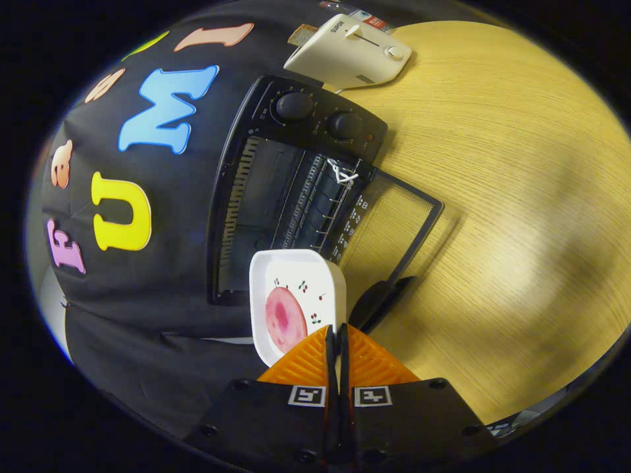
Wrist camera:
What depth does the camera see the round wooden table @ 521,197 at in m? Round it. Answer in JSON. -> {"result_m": 0.11}
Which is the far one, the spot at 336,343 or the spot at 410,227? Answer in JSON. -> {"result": "spot at 410,227"}
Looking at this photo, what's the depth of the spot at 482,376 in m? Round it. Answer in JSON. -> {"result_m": 0.11}
